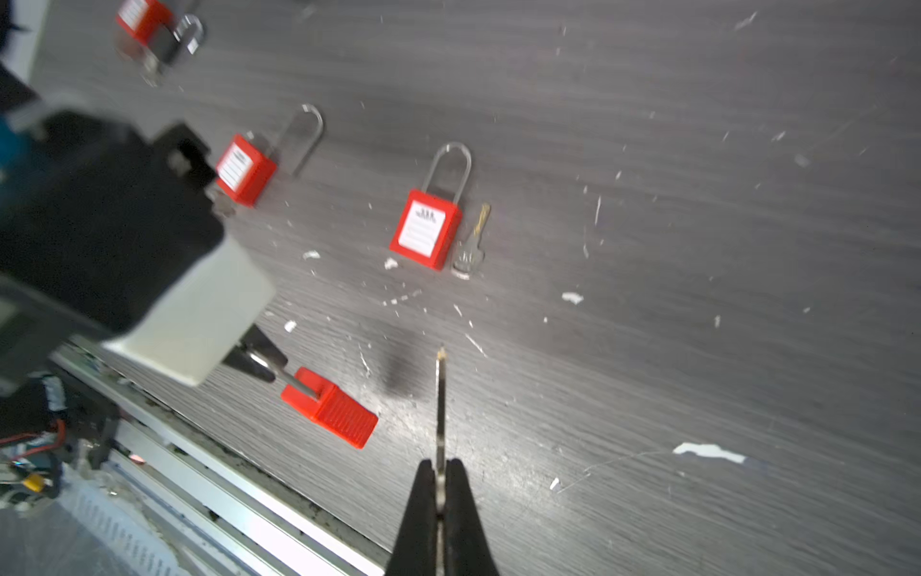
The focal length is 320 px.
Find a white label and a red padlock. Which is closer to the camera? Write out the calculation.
White label: pixel (423, 224), depth ≈ 23.0 cm
Red padlock: pixel (139, 27), depth ≈ 34.0 cm
Comparison: 23.0 < 34.0
Closer: white label
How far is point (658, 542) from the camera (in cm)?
19.2
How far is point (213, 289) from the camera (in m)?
0.069
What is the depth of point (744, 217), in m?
0.193
